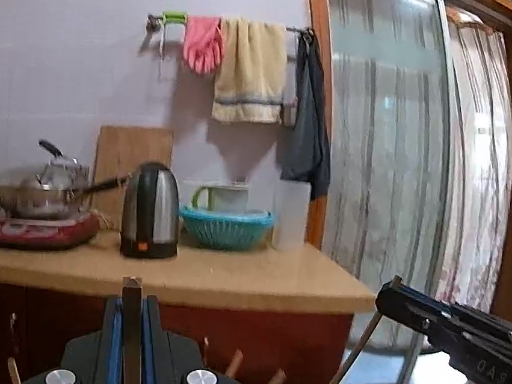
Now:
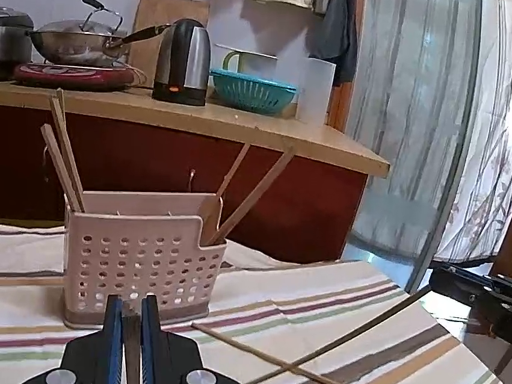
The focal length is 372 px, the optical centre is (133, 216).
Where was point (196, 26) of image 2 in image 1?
[161, 171]
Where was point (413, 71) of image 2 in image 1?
[385, 161]
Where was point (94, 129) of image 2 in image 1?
[61, 303]
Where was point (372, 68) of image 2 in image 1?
[344, 167]
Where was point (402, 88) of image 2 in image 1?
[382, 183]
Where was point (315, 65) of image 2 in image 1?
[289, 189]
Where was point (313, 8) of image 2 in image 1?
[281, 121]
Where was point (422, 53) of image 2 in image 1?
[398, 141]
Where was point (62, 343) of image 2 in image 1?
out of view
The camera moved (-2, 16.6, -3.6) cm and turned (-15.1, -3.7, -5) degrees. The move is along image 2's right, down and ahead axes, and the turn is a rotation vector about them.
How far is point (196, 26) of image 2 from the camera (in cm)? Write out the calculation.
Match in image 1: (161, 171)
Lens distortion: too large to triangulate
Depth ~ 85.5 cm
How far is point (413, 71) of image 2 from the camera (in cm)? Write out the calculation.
Match in image 1: (385, 161)
Lens distortion: too large to triangulate
Depth ~ 119.8 cm
